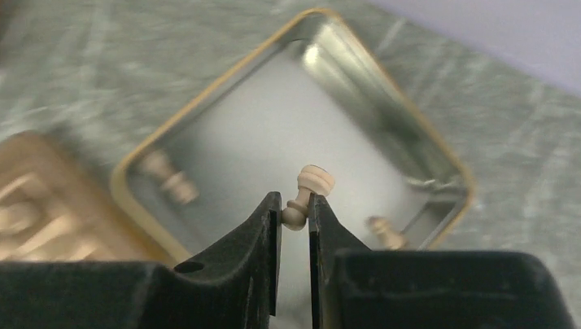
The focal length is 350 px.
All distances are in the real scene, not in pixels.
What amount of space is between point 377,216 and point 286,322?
0.111m

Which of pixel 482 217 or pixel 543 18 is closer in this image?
pixel 543 18

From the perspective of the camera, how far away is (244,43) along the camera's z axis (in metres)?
0.284

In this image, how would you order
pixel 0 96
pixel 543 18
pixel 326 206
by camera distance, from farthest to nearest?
pixel 543 18 → pixel 0 96 → pixel 326 206

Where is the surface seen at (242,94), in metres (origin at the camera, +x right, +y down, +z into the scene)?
(-0.038, -0.055, 0.279)

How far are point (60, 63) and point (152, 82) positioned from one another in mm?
63

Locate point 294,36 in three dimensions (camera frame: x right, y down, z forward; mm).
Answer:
(4, -97, 267)

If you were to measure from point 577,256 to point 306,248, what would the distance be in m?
0.282

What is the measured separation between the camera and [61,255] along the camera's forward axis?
0.747ft

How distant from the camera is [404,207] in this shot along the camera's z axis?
299mm

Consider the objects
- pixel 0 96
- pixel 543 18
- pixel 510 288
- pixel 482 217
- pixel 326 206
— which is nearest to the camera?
pixel 510 288

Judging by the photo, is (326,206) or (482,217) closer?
(326,206)

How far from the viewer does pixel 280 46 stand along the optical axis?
27.9cm

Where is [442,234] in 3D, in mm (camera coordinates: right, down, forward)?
(110, 51, 250)

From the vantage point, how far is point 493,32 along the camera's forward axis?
0.311 meters

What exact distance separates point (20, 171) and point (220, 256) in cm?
20.8

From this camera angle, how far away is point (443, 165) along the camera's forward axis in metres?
0.266

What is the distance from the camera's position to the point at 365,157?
295 millimetres

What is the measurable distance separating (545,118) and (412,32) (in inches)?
6.51

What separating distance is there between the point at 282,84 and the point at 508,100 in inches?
8.84

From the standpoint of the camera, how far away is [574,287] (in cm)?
33.3

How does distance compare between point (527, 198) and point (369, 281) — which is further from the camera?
point (527, 198)

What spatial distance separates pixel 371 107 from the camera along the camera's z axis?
0.296 m
